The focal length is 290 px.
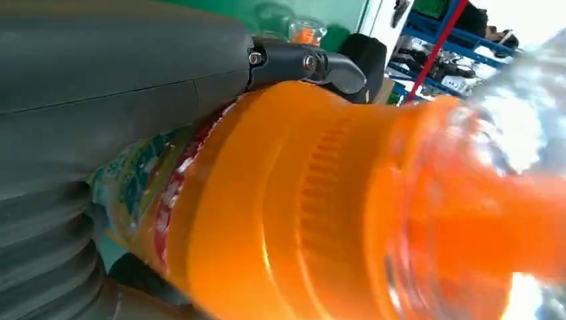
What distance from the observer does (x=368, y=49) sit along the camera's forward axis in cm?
70.2

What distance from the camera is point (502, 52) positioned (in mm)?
2523

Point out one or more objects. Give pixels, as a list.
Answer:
- bottle [320,213]
